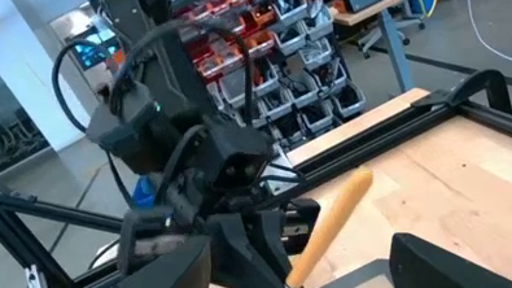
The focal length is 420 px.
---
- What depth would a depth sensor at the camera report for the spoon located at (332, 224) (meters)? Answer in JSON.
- {"estimate_m": 0.25}
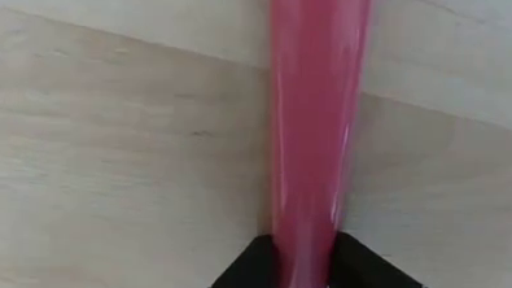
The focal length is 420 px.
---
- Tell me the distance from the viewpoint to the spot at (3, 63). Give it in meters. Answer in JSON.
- {"estimate_m": 0.10}
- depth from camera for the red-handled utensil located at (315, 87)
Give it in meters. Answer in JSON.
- {"estimate_m": 0.09}
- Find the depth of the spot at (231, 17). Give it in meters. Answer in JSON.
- {"estimate_m": 0.10}
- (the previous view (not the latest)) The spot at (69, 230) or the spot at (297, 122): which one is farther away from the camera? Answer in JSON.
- {"estimate": "spot at (69, 230)"}
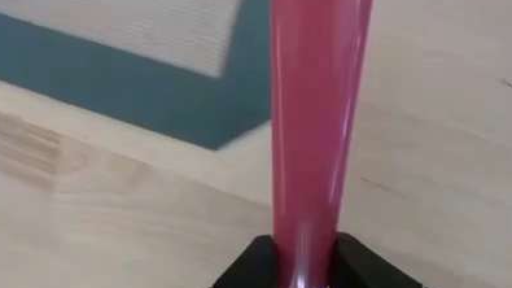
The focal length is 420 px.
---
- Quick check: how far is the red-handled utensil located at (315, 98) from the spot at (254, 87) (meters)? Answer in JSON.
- {"estimate_m": 0.08}
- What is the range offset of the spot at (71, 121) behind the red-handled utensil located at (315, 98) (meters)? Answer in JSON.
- {"estimate_m": 0.10}
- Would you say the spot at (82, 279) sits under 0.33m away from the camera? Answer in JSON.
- {"estimate": true}
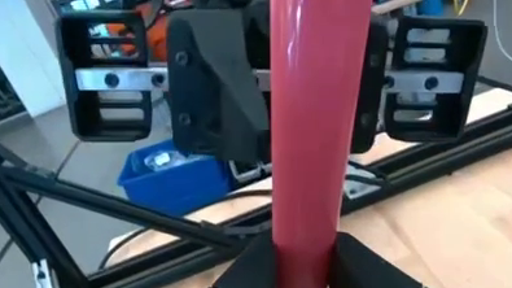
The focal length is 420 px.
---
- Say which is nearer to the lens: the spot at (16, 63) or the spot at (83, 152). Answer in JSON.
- {"estimate": "spot at (83, 152)"}
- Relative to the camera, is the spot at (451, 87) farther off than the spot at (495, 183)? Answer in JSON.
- {"estimate": false}
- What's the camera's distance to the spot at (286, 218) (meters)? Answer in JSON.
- {"estimate_m": 0.09}
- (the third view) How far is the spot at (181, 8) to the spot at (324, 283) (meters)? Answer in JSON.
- {"estimate_m": 0.12}
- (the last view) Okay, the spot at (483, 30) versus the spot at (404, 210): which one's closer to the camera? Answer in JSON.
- {"estimate": "spot at (483, 30)"}
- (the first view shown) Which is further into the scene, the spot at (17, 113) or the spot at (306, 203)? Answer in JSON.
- {"estimate": "spot at (17, 113)"}
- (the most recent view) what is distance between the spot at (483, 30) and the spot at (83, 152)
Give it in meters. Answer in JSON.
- {"estimate_m": 4.23}
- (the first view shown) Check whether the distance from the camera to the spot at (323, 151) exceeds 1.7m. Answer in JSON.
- {"estimate": false}
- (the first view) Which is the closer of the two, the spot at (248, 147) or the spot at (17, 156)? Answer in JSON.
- {"estimate": "spot at (248, 147)"}
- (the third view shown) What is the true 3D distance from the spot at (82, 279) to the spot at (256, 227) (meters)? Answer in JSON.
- {"estimate_m": 0.09}
